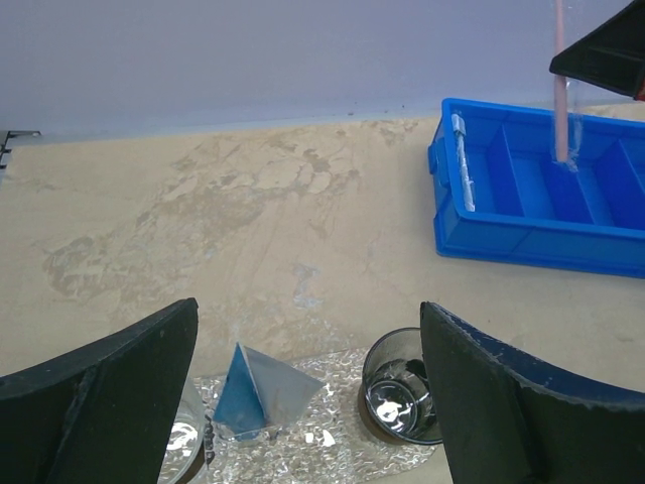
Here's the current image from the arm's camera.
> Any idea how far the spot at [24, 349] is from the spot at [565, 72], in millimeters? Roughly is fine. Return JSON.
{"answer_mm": 556}
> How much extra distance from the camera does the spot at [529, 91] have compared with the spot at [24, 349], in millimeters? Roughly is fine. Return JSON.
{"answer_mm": 290}
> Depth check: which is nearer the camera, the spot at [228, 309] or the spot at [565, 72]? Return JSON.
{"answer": "spot at [565, 72]"}
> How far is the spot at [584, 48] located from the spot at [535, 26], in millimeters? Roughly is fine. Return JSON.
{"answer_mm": 324}
